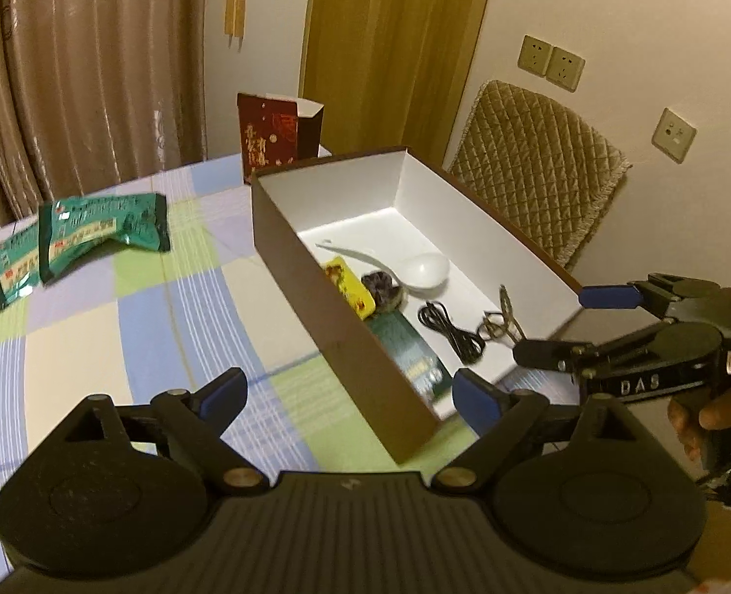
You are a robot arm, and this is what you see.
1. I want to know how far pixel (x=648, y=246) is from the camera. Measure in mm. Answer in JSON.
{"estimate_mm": 634}
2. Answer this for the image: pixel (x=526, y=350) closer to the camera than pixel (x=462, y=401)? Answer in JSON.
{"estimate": false}
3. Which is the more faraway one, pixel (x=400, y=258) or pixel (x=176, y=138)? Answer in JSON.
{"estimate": "pixel (x=176, y=138)"}
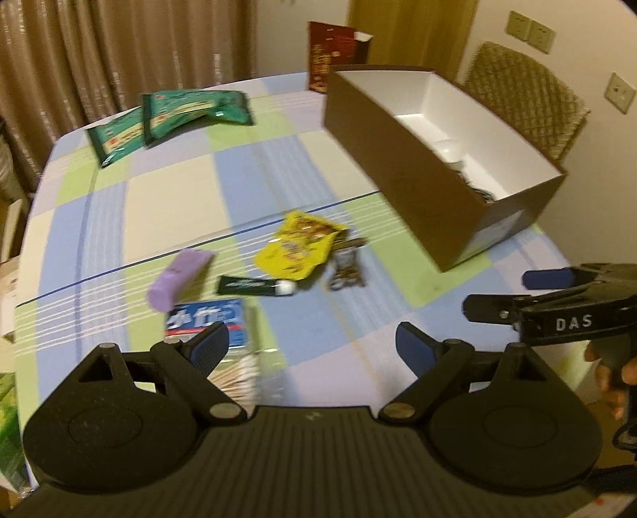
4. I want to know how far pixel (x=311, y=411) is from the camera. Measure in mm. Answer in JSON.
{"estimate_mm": 60}
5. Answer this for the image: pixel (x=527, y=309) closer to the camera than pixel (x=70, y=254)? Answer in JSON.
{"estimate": true}
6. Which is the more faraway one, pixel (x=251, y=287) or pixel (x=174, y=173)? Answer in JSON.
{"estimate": "pixel (x=174, y=173)"}
